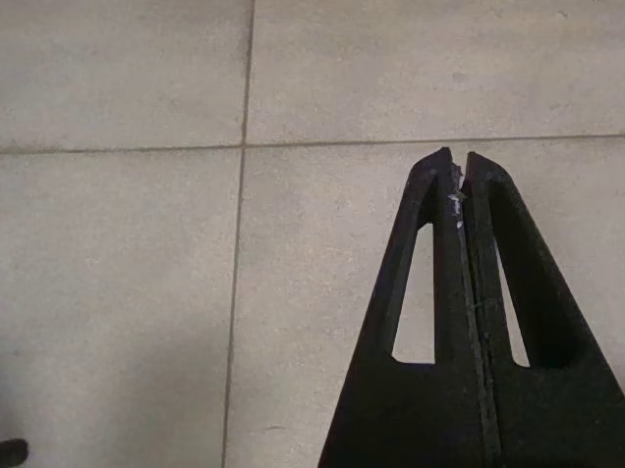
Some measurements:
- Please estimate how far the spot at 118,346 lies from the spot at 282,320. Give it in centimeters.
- 17.9 cm
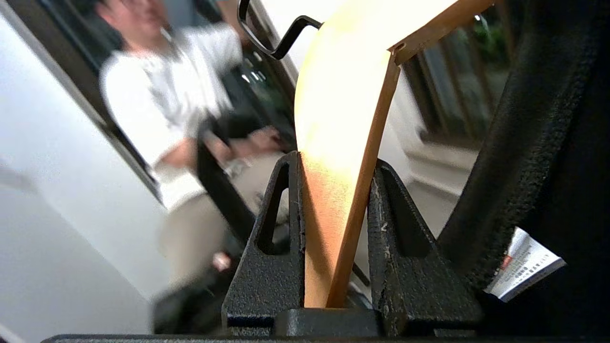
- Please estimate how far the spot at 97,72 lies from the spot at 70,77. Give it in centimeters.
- 9.2 cm
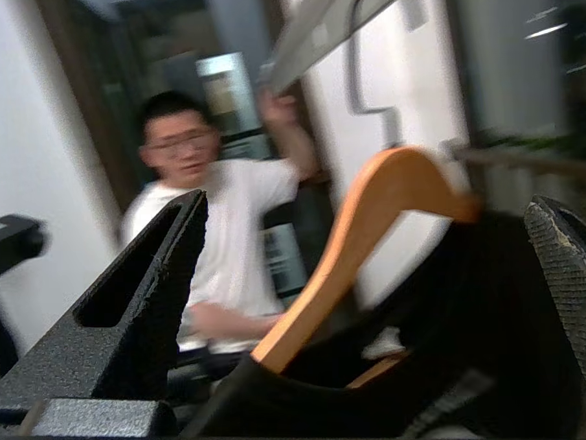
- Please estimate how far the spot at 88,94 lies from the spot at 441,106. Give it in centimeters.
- 119.2 cm
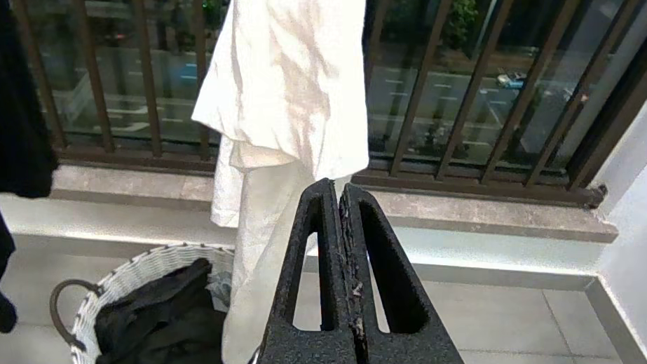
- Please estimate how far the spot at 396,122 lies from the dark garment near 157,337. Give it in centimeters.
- 75.3 cm
